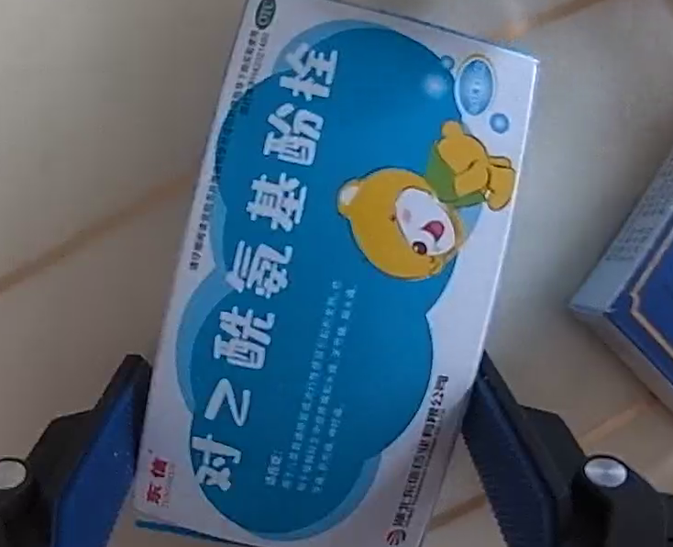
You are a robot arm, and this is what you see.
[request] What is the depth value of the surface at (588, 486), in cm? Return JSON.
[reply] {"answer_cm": 7.4}
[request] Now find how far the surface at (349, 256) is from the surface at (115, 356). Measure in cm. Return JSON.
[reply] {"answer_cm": 6.4}
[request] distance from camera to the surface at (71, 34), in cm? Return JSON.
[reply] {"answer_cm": 12.1}
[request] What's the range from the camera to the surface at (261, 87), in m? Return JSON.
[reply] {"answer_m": 0.100}
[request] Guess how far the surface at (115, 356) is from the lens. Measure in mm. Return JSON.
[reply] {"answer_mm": 126}
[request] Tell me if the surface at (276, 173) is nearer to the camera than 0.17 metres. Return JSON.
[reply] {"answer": true}
